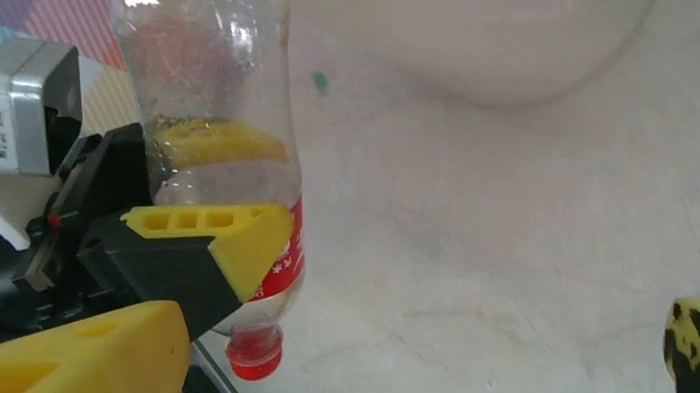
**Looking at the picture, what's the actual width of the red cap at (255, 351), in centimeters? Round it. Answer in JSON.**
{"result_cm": 3}

